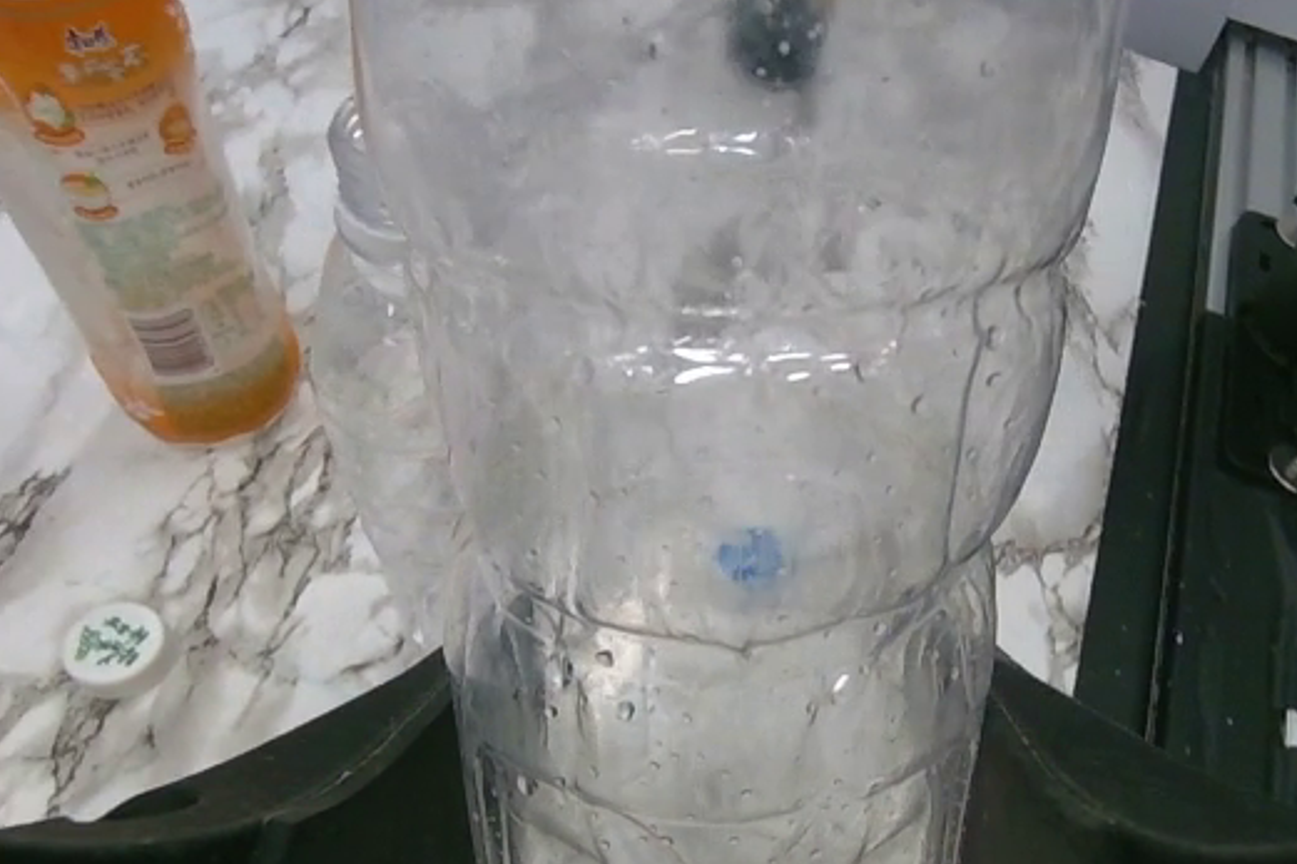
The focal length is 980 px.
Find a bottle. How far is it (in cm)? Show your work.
Position in the image: (90, 135)
Edge pixels: (4, 196), (207, 126)
Size in pixels = √((207 - 4)² + (196 - 126)²) = 215 px
Real size ≈ 5.6 cm
Depth = focal length × real size / size in pixels = 980 × 5.6 / 215 = 25.5 cm
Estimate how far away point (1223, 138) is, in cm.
61.2
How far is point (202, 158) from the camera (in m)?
0.28
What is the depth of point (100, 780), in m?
0.30
